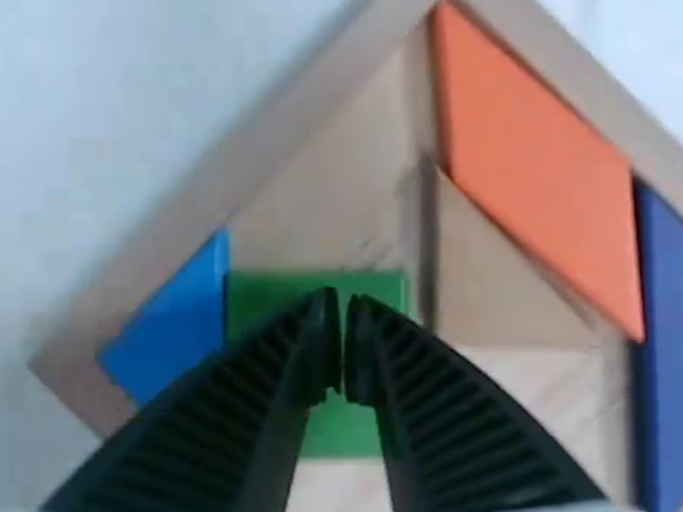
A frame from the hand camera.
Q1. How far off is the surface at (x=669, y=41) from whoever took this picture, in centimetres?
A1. Around 14.2 centimetres.

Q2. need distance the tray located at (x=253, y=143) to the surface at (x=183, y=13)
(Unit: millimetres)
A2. Around 31 millimetres.

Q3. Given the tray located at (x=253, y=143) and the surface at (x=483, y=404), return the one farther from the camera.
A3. The tray located at (x=253, y=143).

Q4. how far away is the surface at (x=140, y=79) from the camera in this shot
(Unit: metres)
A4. Around 0.148 metres.

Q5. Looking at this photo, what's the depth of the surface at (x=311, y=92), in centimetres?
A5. Around 14.5 centimetres.

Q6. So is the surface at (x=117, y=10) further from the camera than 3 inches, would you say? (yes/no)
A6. Yes.

